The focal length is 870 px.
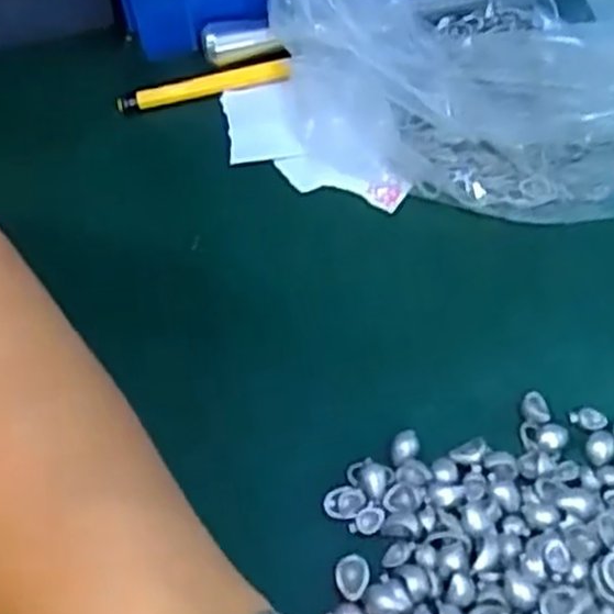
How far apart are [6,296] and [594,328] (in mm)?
208

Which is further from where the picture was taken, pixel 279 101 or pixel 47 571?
pixel 279 101

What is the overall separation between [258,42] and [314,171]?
0.271ft

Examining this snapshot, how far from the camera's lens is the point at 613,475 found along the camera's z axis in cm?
29.0

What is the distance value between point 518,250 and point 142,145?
0.589 ft

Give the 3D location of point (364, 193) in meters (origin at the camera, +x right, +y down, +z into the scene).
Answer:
(0.025, -0.049, 0.376)

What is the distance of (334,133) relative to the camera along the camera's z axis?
1.270 ft

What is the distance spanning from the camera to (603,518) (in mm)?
271

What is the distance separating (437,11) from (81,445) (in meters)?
0.294

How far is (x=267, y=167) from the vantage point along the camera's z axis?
38.9 cm

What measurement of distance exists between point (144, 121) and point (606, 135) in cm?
21.2

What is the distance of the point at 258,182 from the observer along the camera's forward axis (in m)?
0.386

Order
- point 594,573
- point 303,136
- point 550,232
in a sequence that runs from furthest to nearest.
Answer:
point 303,136 > point 550,232 > point 594,573

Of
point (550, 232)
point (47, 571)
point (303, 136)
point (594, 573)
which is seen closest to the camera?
point (47, 571)

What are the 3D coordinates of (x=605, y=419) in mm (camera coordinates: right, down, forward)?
(103, 38, 303)

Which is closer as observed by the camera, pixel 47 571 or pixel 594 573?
pixel 47 571

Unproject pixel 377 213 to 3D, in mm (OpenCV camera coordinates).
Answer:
(30, -40, 367)

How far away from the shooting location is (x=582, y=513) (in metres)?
0.275

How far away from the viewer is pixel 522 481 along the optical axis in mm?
291

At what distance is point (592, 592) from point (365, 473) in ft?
0.252

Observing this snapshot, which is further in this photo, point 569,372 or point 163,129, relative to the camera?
point 163,129

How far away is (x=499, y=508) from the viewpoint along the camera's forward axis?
28.3cm

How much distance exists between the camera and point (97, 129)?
409mm
